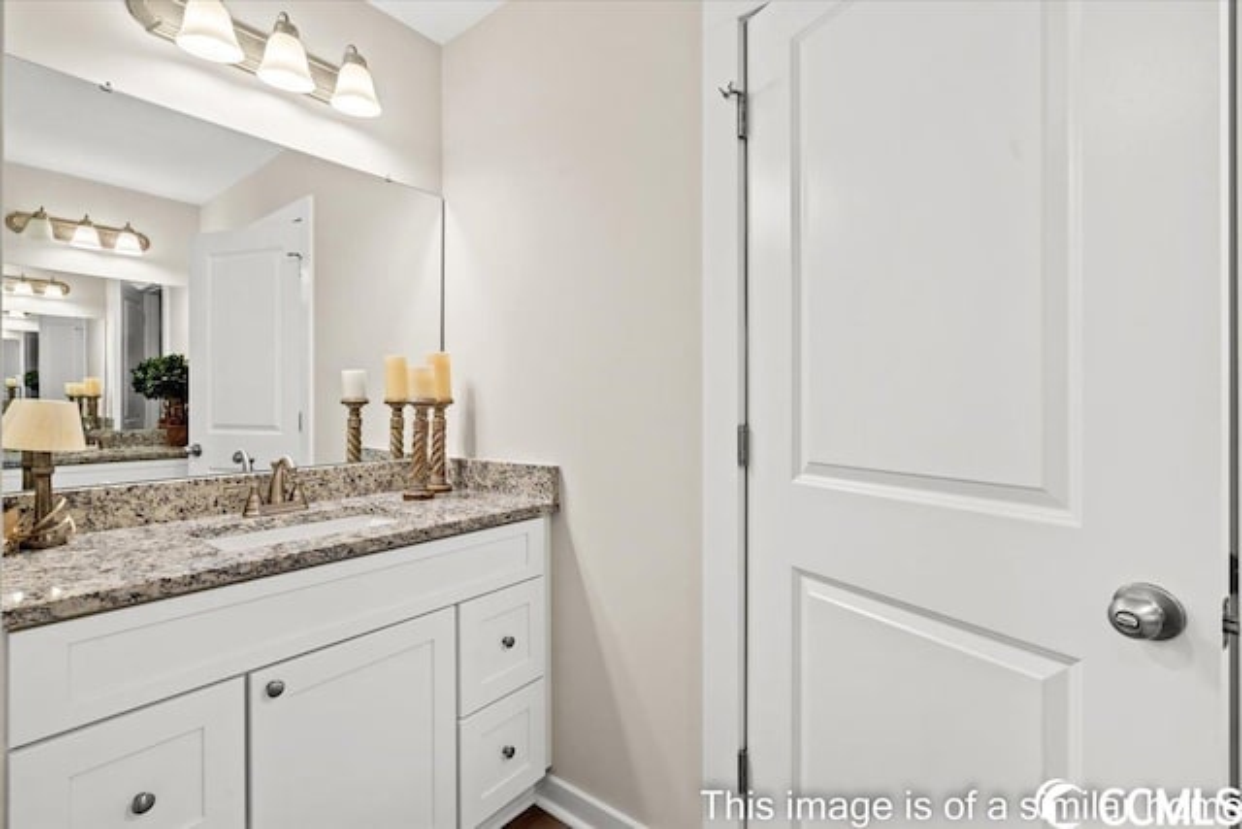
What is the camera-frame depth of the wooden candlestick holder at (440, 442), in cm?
194.4
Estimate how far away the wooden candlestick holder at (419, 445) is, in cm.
193.8
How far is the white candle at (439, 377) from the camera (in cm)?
198.3
